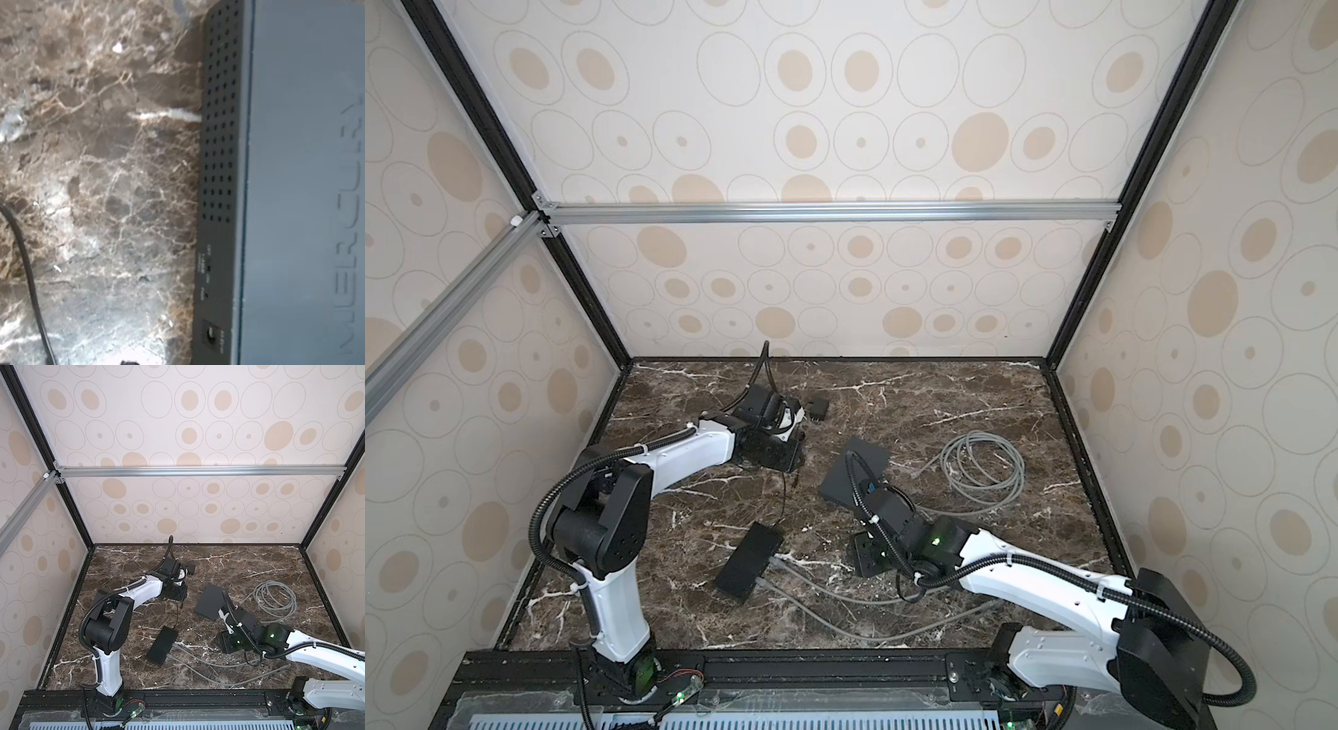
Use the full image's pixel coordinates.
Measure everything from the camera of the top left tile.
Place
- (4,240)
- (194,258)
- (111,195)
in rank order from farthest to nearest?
1. (194,258)
2. (111,195)
3. (4,240)

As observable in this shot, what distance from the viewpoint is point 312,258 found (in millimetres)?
162

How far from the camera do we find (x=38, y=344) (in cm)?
12.8

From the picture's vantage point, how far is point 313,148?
6.38 inches

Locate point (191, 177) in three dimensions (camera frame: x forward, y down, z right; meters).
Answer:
(0.164, -0.002, 0.002)

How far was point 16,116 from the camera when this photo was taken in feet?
0.404

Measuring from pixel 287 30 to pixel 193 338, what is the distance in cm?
12.3

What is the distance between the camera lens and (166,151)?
0.157 meters

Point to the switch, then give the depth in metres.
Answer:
(330, 205), 0.167 metres

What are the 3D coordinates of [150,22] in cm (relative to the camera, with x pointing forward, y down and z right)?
(15.4, -6.4, -1.4)

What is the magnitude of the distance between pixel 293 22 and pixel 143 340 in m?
0.133

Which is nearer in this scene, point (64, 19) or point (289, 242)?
point (64, 19)

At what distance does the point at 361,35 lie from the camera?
175mm

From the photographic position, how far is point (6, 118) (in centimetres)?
12.1

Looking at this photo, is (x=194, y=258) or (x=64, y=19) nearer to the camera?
(x=64, y=19)

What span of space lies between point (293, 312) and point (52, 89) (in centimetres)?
12.4

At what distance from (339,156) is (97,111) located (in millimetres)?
99

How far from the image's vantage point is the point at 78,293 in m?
0.136
